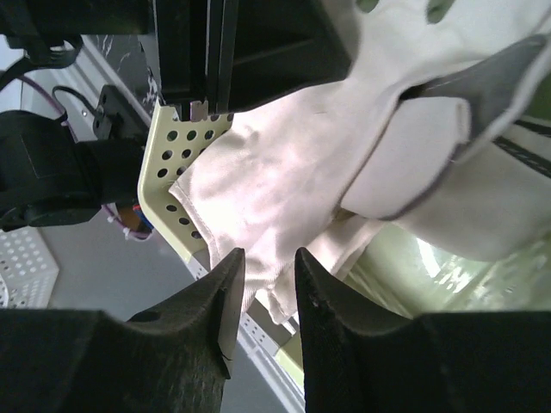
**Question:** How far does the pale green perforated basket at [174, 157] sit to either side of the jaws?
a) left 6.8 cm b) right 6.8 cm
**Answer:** a) left 6.8 cm

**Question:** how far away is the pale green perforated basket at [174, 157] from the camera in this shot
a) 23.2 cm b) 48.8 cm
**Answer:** a) 23.2 cm

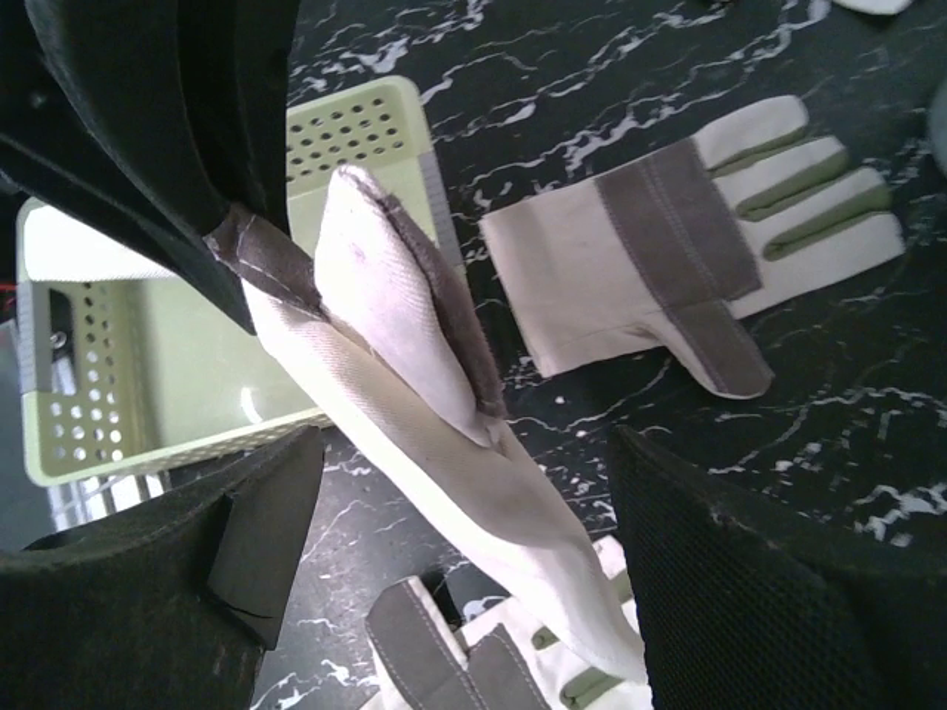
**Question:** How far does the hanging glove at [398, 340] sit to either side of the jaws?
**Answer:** left 1.1 cm

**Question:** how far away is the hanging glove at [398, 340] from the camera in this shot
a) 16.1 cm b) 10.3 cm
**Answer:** b) 10.3 cm

